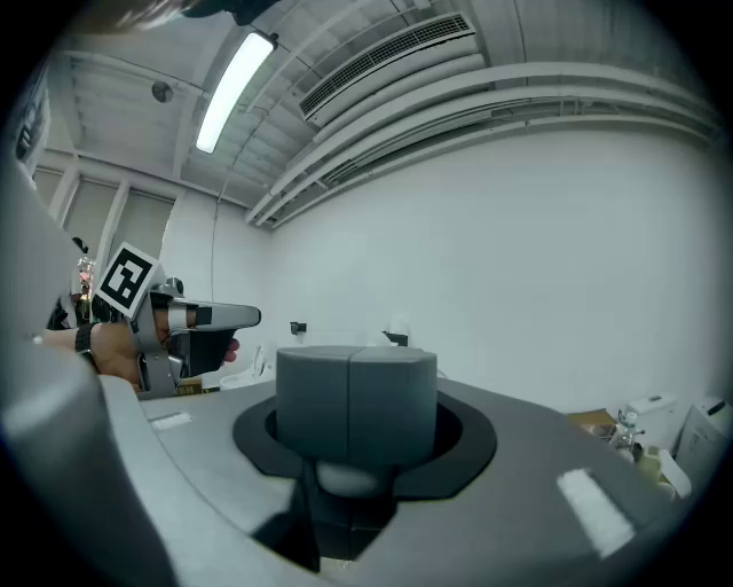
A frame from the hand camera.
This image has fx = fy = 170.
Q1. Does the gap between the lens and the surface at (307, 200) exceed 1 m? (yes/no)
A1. yes

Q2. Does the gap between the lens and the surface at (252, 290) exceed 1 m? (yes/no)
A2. yes

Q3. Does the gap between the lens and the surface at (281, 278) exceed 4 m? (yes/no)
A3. no

